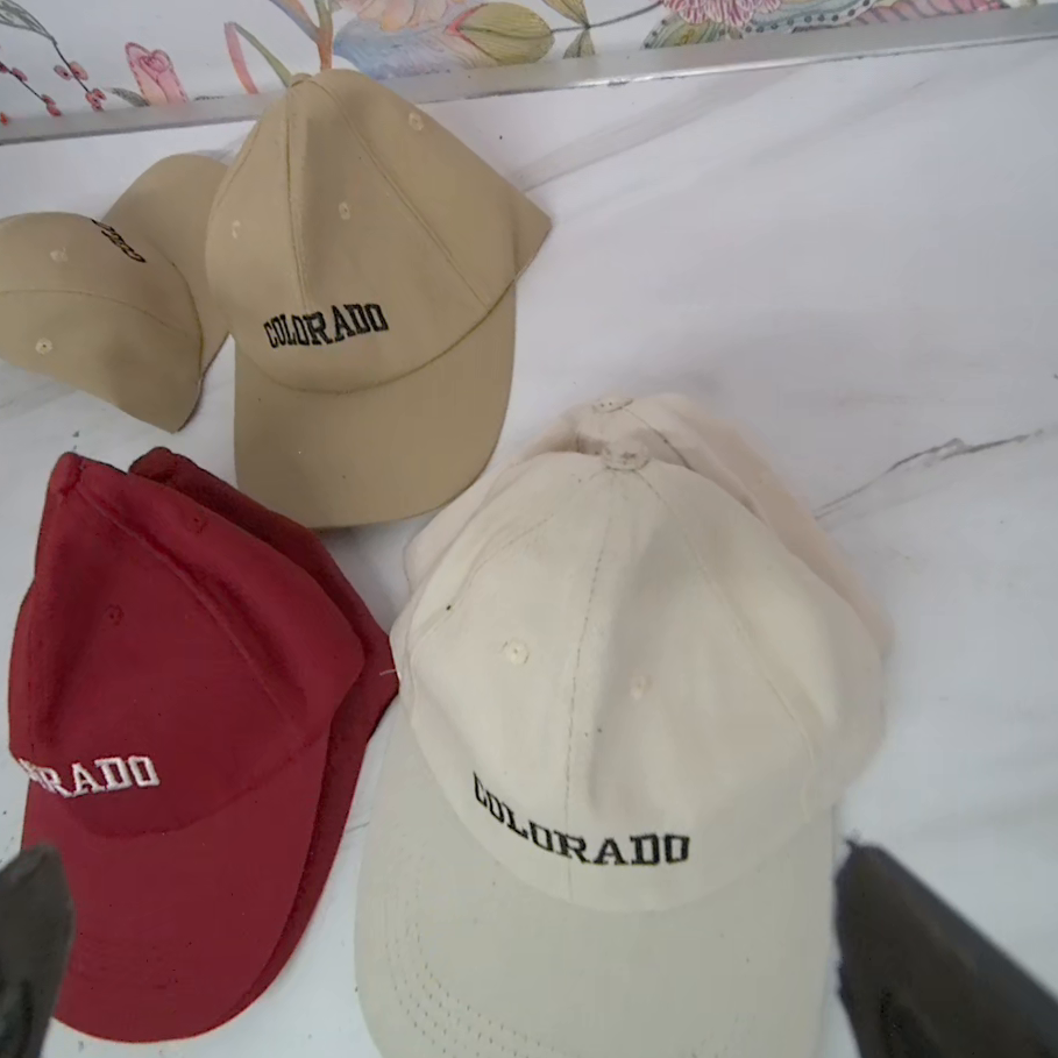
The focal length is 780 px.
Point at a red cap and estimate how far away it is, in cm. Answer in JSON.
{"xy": [183, 664], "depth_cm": 31.6}
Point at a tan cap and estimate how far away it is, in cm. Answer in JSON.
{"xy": [376, 236], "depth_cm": 40.5}
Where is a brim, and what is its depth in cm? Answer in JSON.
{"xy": [602, 1042], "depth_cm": 26.7}
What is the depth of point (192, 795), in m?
0.326
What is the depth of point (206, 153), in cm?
58.9
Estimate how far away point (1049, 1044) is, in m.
0.065
